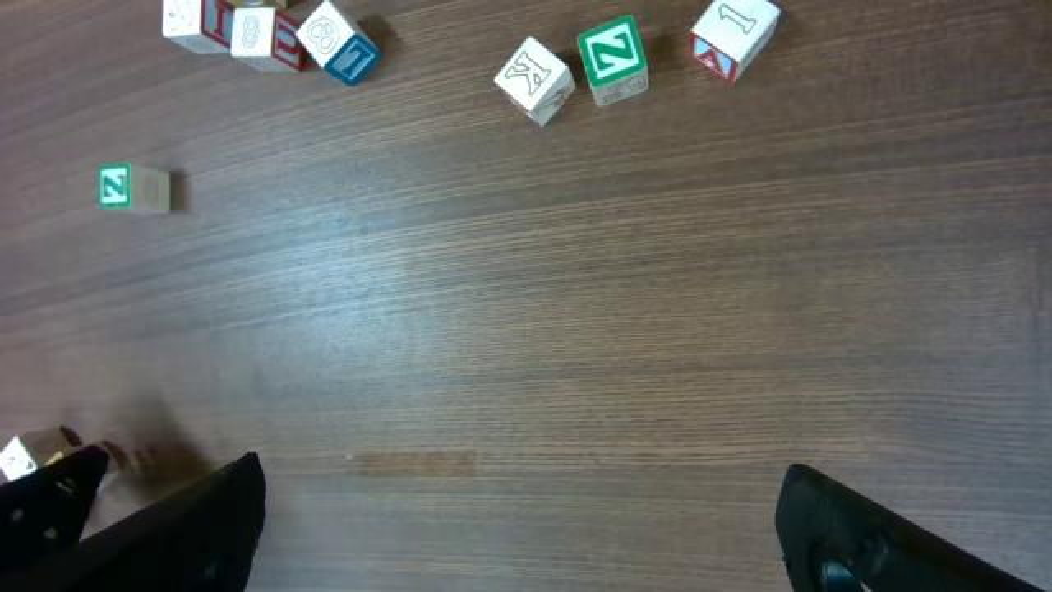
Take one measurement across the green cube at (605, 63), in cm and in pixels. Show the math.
Real size: about 3.0 cm
Opposite edges: (585, 70), (642, 51)
Size in the image = sqrt((642 - 585)^2 + (70 - 51)^2) = 60 px
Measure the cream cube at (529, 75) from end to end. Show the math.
Real size: about 3.6 cm
Opposite edges: (511, 59), (562, 103)
Size in the image = sqrt((562 - 511)^2 + (103 - 59)^2) = 67 px
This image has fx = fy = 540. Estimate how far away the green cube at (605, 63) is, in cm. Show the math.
Depth = focal length * real size / size in the image = 540 * 3.0 / 60 = 27.0 cm
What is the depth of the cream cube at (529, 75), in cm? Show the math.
Depth = focal length * real size / size in the image = 540 * 3.6 / 67 = 29.0 cm
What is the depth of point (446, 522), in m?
0.328
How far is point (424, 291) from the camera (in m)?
0.330
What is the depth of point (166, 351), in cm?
38.1
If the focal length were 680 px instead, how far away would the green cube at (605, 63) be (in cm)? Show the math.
Depth = focal length * real size / size in the image = 680 * 3.0 / 60 = 34.0 cm
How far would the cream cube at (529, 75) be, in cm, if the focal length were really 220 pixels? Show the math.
Depth = focal length * real size / size in the image = 220 * 3.6 / 67 = 11.8 cm
